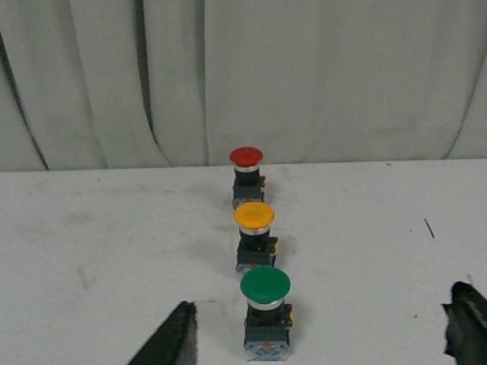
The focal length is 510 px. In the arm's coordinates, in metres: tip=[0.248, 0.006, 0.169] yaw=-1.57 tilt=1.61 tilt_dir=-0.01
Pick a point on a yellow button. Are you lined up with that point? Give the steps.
Yellow button: at (253, 234)
Where the gripper would land if lowered vertically: below the image
Offset right in the image: about -0.019 m
Offset up in the image: about 0.325 m
Image right, in the arm's axes = (cos(yaw), sin(yaw)) = (cos(-1.57), sin(-1.57)) = (0.001, -1.000)
Image up, in the arm's axes = (-sin(yaw), cos(yaw)) = (1.000, 0.001)
Move = offset right * image right + offset up * image up = -0.019 * (0.001, -1.000) + 0.325 * (1.000, 0.001) = (0.325, 0.019) m
Target = tip + move = (0.248, 0.006) + (0.325, 0.019) = (0.573, 0.025) m
Length of the move = sqrt(0.325^2 + 0.019^2) = 0.326 m
Lined up (within 0.02 m)? 0.326 >= 0.02, so no
